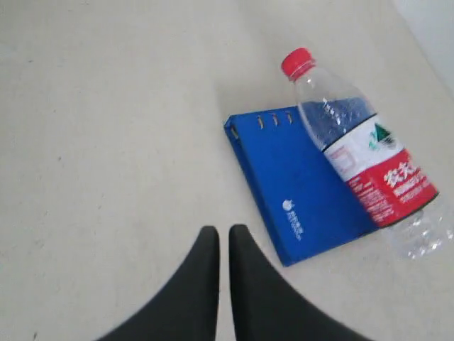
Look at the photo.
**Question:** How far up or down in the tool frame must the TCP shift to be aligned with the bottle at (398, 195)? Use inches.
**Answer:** down: 2.5 inches

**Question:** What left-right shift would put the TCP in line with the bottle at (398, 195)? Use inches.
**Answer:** right: 5.8 inches

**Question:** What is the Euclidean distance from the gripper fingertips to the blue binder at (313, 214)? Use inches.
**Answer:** 8.9 inches

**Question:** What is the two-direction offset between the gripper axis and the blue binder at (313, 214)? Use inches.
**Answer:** right: 3.3 inches, down: 3.8 inches

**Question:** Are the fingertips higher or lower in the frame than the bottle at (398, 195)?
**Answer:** lower

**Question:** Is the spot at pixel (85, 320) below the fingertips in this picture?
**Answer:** yes

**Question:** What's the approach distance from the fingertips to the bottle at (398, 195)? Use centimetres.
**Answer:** 16.4 centimetres

